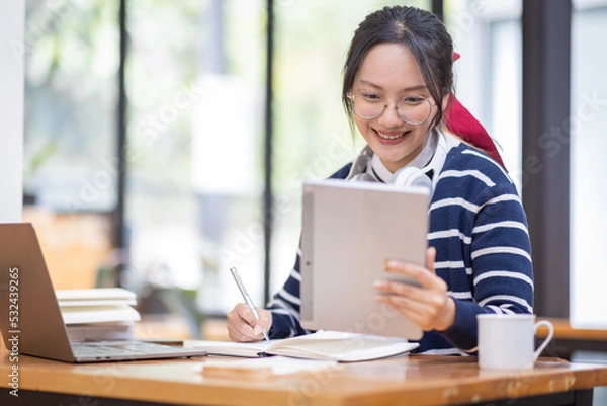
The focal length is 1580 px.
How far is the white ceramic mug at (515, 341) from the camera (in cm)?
239.0
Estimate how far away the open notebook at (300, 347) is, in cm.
257.6
